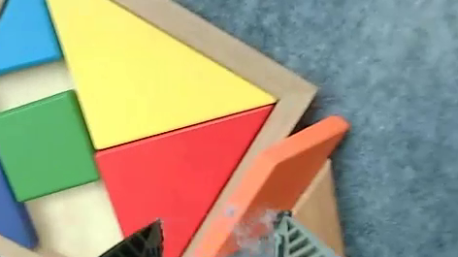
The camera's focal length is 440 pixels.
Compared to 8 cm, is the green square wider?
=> no
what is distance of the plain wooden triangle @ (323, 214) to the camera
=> about 16.6 cm
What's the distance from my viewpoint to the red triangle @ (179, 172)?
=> about 16.5 cm
